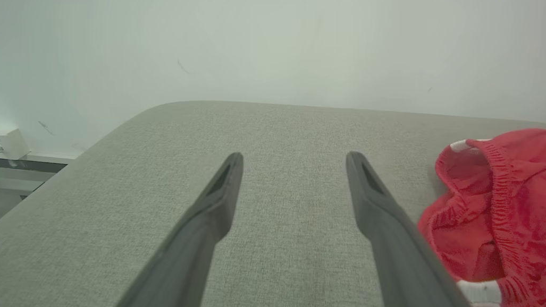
Which is the more distant of the spot at pixel <263, 193> and the spot at pixel <325, 134>? Answer: The spot at pixel <325, 134> is the more distant one.
Which is the more distant of the spot at pixel <461, 131> and the spot at pixel <428, 188>? Answer: The spot at pixel <461, 131> is the more distant one.
Which is the more distant of the spot at pixel <434, 272> and the spot at pixel <531, 139>? Answer: The spot at pixel <531, 139> is the more distant one.
How far does the camera sit from the spot at pixel <310, 227>? A rough figure will do. Answer: I'd say 23 cm.
Work out how far the spot at pixel <461, 131> is from the spot at pixel <263, 193>. A rough figure will do. Answer: About 32 cm apart.
